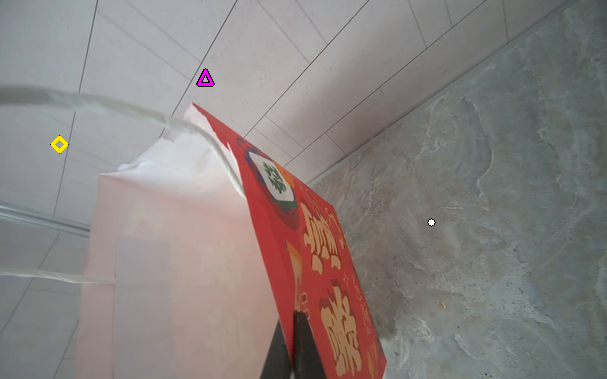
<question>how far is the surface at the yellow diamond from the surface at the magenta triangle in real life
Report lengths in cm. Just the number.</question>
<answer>37</answer>
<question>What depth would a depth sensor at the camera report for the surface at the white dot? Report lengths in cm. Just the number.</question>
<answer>33</answer>
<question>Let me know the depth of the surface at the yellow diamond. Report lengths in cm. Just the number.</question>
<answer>46</answer>
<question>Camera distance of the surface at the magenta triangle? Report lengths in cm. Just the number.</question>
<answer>37</answer>
